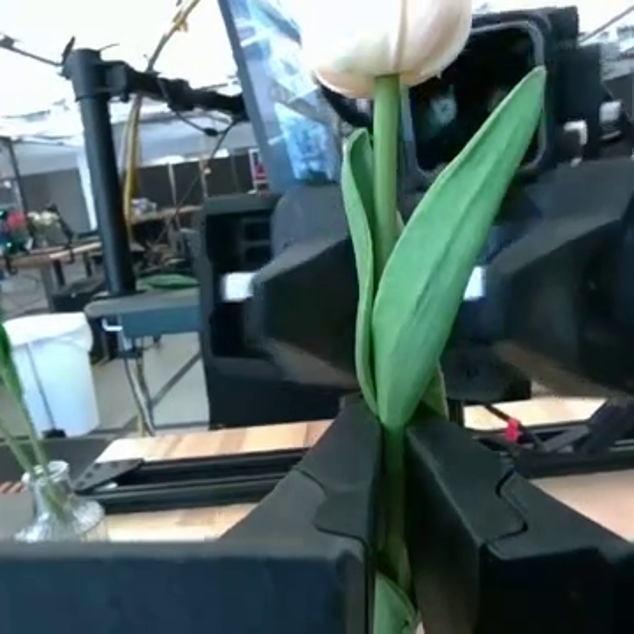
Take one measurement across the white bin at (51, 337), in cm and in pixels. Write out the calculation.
Actual size: about 63.0 cm
Opposite edges: (44, 316), (75, 435)
Size in the image = sqrt((75 - 44)^2 + (435 - 316)^2) = 123 px
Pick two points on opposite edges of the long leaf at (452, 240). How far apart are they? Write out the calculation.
Actual size: about 1.2 cm
Opposite edges: (409, 223), (478, 251)
Size in the image = sqrt((478 - 409)^2 + (251 - 223)^2) = 74 px
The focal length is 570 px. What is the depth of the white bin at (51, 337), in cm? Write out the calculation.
Distance from the camera = focal length * actual size / size in the image = 570 * 63.0 / 123 = 292.0 cm
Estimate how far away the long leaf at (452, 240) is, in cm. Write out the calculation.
Distance from the camera = focal length * actual size / size in the image = 570 * 1.2 / 74 = 9.2 cm
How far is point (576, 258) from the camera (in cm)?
11.2
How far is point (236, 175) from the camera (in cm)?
545.2
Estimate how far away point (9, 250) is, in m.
4.253
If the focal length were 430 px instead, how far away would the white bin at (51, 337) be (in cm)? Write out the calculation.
Distance from the camera = focal length * actual size / size in the image = 430 * 63.0 / 123 = 220.2 cm
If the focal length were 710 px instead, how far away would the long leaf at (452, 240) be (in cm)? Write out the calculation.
Distance from the camera = focal length * actual size / size in the image = 710 * 1.2 / 74 = 11.5 cm
